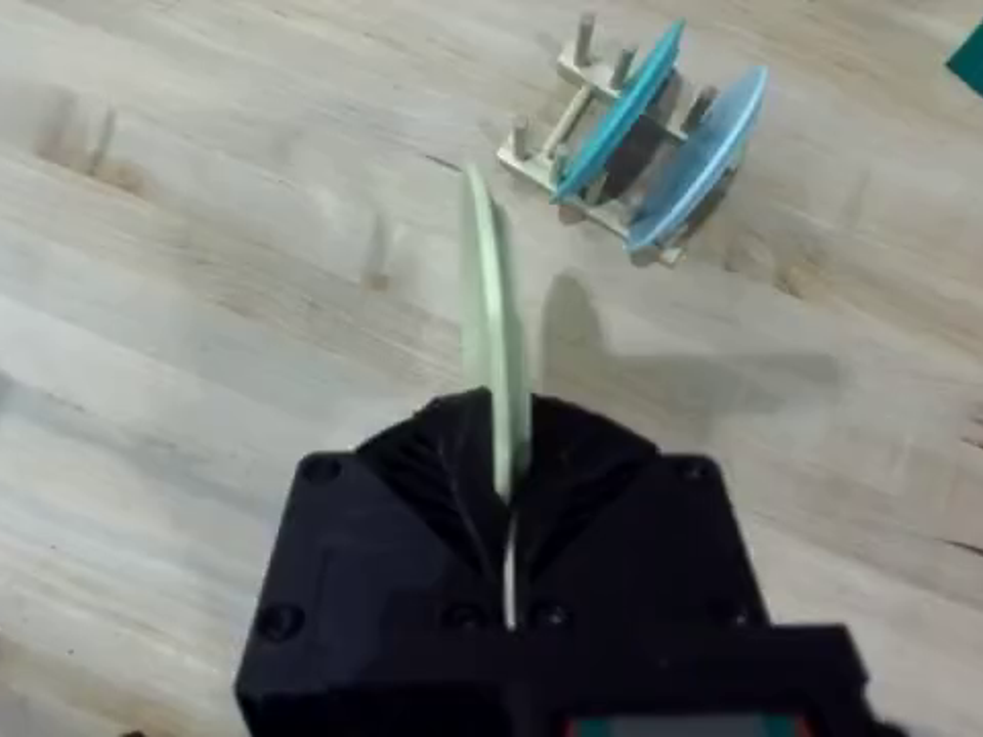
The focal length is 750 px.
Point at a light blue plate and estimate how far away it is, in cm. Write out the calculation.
Location: (711, 152)
Edges: (634, 251), (766, 79)
Span in pixels = √((766 - 634)² + (251 - 79)²) = 217 px
True span ≈ 10.1 cm
Distance = focal length · true span / span in pixels = 750 · 10.1 / 217 = 34.9 cm
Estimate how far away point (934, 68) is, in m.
0.458
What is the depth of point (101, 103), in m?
0.482
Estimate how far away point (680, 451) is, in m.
0.459
